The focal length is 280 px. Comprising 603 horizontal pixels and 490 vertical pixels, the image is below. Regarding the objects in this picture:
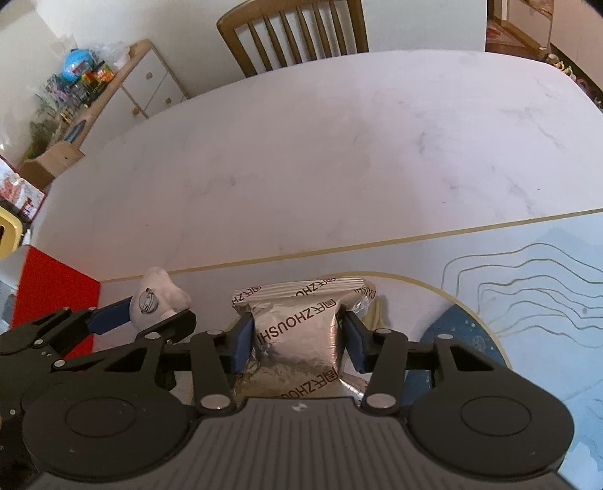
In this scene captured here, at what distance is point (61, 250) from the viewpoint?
0.341 m

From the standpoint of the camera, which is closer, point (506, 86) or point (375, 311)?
point (375, 311)

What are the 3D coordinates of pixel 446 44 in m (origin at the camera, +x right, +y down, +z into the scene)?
(0.559, -0.791, 0.744)

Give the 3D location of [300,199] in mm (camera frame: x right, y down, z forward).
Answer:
(1, -45, 234)

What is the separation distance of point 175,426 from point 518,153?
299mm

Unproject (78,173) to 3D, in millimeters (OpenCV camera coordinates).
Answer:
(-457, -164, 434)

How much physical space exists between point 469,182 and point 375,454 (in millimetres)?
220

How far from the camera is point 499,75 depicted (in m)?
0.234

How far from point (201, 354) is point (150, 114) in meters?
0.919

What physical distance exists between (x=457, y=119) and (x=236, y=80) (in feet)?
3.193

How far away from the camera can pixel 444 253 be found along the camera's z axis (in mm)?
181

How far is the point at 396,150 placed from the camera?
0.747 feet

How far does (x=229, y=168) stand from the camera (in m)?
0.276

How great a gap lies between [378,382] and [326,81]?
1.094ft

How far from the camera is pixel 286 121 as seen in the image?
0.282m

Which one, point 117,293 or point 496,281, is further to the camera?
point 117,293

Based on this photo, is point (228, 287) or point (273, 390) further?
point (228, 287)

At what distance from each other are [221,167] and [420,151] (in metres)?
0.198

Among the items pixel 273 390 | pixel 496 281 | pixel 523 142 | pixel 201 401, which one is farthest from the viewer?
pixel 523 142

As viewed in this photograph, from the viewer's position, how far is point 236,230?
0.240m

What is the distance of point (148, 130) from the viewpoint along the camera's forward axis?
382 mm

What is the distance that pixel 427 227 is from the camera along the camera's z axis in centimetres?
19.2

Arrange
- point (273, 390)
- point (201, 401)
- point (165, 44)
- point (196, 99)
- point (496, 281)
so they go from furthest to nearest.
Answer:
point (165, 44)
point (196, 99)
point (496, 281)
point (273, 390)
point (201, 401)
